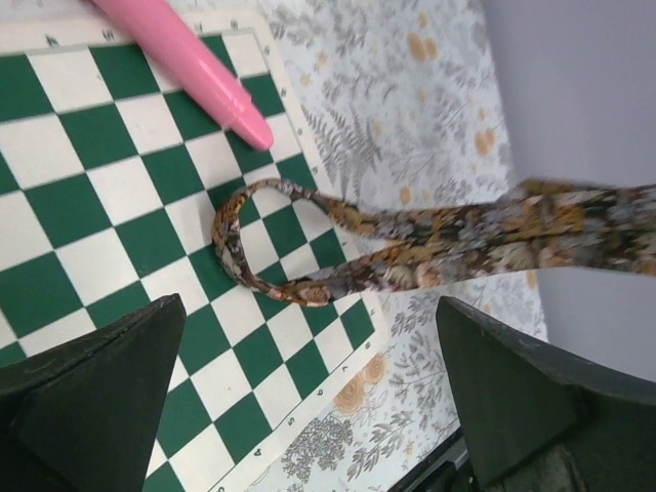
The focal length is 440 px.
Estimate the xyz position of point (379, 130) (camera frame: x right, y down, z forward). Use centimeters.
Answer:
(5.7, -12.8, 49.2)

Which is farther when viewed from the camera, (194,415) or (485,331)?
(194,415)

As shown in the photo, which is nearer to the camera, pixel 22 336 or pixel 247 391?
pixel 22 336

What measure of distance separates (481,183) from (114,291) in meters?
0.539

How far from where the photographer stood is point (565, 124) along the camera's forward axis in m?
0.718

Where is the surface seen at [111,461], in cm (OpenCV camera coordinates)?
(-4.8, 4.8, 9.4)

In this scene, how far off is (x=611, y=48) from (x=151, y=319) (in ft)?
2.569

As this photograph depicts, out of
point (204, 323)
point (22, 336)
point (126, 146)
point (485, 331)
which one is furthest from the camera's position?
point (204, 323)

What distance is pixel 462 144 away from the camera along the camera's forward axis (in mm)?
629

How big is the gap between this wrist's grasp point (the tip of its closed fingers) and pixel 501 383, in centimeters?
6.9

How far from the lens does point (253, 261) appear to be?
344 millimetres

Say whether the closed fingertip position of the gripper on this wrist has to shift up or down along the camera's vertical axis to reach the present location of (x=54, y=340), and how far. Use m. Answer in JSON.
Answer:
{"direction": "down", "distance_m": 0.033}

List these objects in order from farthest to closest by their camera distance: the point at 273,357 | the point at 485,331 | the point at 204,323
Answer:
the point at 273,357
the point at 204,323
the point at 485,331

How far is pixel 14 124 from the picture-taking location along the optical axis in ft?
0.791

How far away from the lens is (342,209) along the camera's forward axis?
1.207ft

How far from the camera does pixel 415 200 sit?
1.717 feet

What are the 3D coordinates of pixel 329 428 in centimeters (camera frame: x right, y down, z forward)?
(0.1, 15.8, 37.8)

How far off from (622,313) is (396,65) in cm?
53.1

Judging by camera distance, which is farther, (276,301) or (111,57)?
(276,301)

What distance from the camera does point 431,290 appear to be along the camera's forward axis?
0.522 m

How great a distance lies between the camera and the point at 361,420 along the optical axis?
1.333 ft

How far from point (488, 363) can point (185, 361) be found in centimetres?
23.7

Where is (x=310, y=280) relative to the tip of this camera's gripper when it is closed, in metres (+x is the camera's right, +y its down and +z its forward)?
(-0.007, 0.007, 0.207)

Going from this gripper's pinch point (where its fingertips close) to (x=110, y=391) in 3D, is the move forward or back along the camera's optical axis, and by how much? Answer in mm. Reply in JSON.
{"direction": "back", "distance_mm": 55}

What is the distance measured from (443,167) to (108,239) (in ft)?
1.430

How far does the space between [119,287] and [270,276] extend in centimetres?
11.9

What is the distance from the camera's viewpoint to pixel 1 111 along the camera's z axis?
0.780ft
